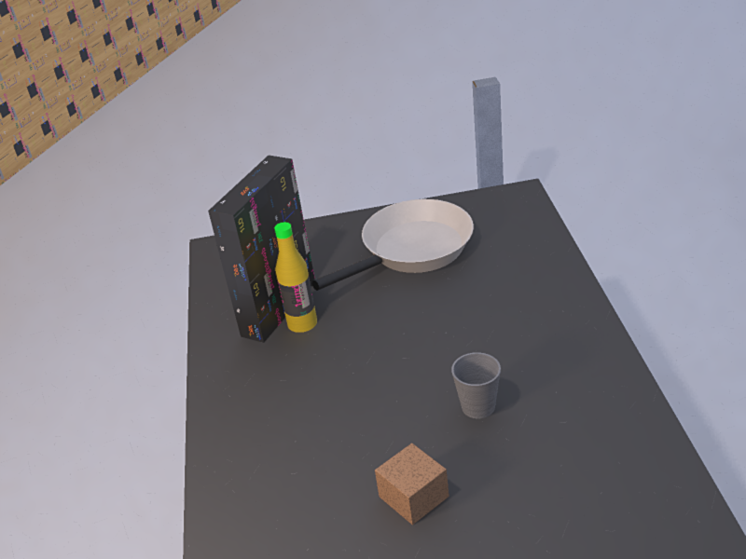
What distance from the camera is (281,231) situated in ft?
5.672

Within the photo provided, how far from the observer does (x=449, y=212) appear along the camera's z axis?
82.03 inches

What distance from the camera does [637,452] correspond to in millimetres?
1514

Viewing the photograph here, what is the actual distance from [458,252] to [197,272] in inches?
22.57

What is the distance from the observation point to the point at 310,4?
5.228m

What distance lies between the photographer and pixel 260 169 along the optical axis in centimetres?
178.4

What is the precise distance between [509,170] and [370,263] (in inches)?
69.12

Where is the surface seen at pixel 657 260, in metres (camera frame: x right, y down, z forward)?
(0.917, -0.062, 3.027)

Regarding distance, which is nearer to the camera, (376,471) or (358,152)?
(376,471)

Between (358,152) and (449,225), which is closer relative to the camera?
(449,225)

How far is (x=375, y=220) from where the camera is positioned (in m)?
2.080

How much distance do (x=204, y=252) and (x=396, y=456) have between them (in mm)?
836

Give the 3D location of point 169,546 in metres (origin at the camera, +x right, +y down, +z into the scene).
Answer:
(-0.505, 0.662, 2.330)

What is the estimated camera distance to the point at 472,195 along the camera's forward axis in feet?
7.167

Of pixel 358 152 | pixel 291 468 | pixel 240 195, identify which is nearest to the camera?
pixel 291 468

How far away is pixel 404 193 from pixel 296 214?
1705 millimetres

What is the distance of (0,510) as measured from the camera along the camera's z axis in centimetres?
249.0
